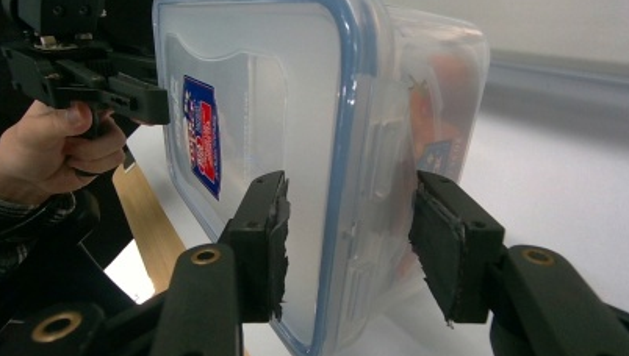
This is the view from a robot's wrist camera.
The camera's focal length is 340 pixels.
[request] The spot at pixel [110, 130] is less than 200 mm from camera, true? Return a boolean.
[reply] false
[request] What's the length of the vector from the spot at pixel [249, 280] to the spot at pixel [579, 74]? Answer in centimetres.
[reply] 22.0 cm
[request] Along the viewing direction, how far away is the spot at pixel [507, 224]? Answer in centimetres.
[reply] 17.2 cm
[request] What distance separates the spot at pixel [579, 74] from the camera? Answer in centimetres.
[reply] 19.2 cm
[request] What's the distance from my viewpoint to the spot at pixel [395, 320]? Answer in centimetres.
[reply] 17.3 cm
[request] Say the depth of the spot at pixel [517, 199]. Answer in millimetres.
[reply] 176 mm
